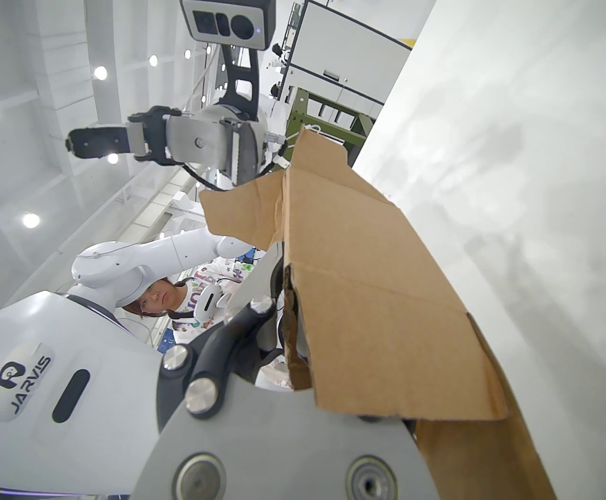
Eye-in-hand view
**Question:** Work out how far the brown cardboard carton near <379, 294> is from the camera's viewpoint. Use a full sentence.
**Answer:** The distance from the camera to the brown cardboard carton near <379, 294> is 3.0 in.

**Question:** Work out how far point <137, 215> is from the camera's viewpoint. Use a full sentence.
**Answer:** The distance from the camera to point <137, 215> is 194.0 in.

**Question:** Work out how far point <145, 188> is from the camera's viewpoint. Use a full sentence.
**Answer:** The distance from the camera to point <145, 188> is 201.9 in.

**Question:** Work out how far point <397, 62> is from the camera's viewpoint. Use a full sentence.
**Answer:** The distance from the camera to point <397, 62> is 45.2 in.

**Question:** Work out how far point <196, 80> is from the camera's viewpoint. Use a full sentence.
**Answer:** The distance from the camera to point <196, 80> is 216.1 in.

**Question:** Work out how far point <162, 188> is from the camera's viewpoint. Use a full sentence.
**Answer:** The distance from the camera to point <162, 188> is 215.9 in.

